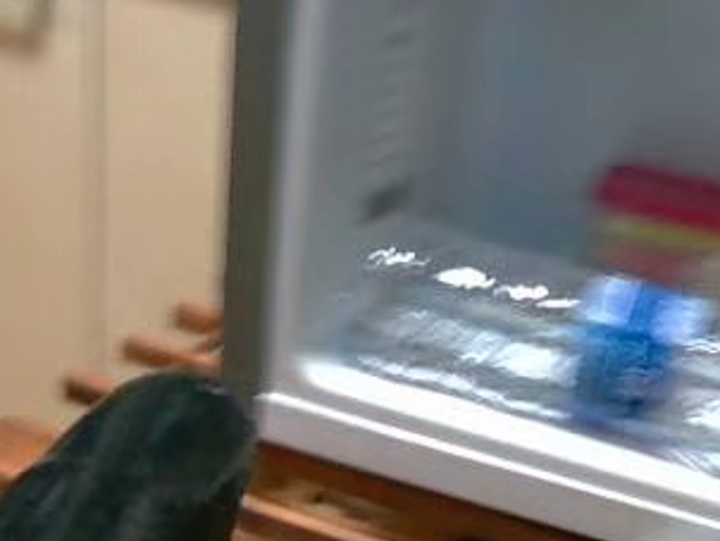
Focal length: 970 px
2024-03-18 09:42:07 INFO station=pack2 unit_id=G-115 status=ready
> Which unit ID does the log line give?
The unit ID in the log is G-115.
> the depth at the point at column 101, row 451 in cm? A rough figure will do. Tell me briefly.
8 centimetres from the camera.
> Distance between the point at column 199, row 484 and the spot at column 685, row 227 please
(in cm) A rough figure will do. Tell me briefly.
I'd say 37 centimetres.
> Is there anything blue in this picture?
Yes, there is.
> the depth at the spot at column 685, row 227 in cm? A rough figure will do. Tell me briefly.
42 centimetres.
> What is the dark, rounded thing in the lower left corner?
Probably a gripper finger
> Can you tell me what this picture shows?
A blurry view into an open, pale box-like compartment, perhaps a small fridge, with a shiny, crinkled floor and a blue item and a red and yellow item inside, while a dark gripper finger shows at the lower left.
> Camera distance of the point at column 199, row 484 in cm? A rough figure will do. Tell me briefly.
I'd estimate 8 centimetres.
